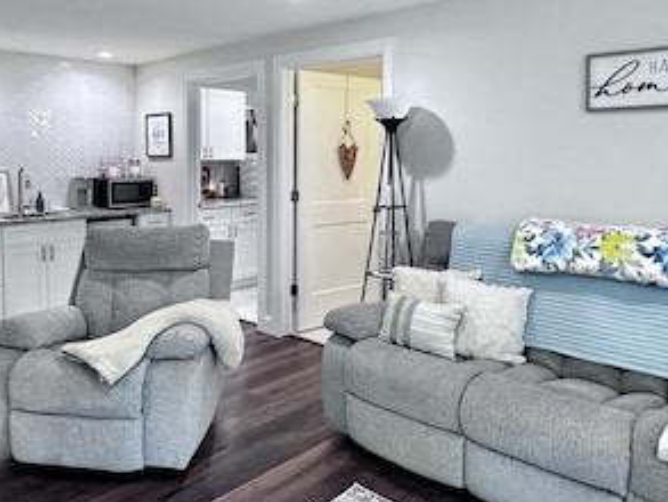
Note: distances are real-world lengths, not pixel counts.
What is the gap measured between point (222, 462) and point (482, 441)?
118 centimetres

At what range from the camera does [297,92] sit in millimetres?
4510

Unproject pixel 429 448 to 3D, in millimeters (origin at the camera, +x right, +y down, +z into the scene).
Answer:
(387, 811, 2714)

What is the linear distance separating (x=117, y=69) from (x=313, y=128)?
234 centimetres

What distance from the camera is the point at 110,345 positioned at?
2626 mm

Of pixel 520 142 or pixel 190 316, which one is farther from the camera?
pixel 520 142

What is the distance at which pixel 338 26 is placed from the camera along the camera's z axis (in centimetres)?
406

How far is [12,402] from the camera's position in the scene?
2658 millimetres

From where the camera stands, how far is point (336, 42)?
4089 millimetres

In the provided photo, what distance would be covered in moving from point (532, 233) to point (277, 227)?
7.02ft

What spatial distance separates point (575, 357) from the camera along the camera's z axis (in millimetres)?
2900

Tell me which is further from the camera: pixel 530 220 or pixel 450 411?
pixel 530 220

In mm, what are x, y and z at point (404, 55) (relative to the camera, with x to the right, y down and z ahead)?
(437, -1260, 3786)

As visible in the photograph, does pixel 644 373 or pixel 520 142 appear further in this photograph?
pixel 520 142

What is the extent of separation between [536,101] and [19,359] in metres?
2.90

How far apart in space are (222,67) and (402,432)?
10.9ft

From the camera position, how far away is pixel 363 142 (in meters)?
5.21

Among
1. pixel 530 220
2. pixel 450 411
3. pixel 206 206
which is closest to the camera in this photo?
pixel 450 411

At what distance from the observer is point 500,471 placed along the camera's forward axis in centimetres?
252

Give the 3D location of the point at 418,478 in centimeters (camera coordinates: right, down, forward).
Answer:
(36, 99, 288)

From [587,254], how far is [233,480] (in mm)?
1877

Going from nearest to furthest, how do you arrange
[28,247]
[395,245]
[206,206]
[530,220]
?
1. [530,220]
2. [395,245]
3. [28,247]
4. [206,206]

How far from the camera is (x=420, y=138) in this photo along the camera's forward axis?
382cm
